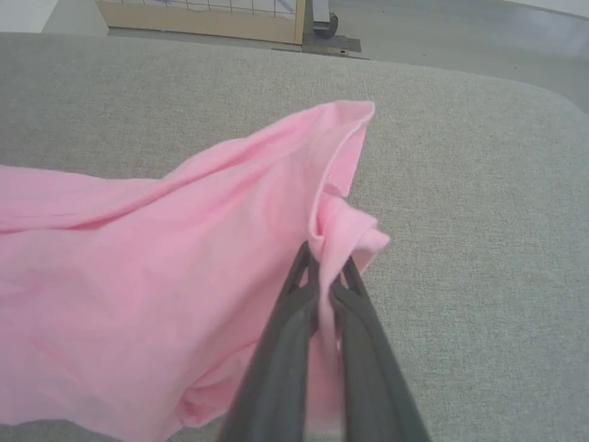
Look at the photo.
(1) Identify whichever of the point at x=388, y=135 and the point at x=435, y=378 lies farther from the camera.
Solution: The point at x=388, y=135.
(2) If you measured from the camera, would the garment at pixel x=102, y=271 or the point at x=483, y=185 be closer?
Solution: The garment at pixel x=102, y=271.
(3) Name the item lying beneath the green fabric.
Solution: The fabric is pink, not green; it's over a grey surface.
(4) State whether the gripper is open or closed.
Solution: Closed on the fabric
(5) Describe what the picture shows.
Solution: A gripper with dark fingers pinches a piece of pink fabric above a grey surface.
(6) Pick the farther one: the point at x=389, y=99 or the point at x=192, y=392.
Solution: The point at x=389, y=99.
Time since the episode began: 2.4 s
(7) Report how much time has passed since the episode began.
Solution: 2.4 s
(8) The point at x=89, y=168 is how far from the camera?
Solution: 8.5 inches.
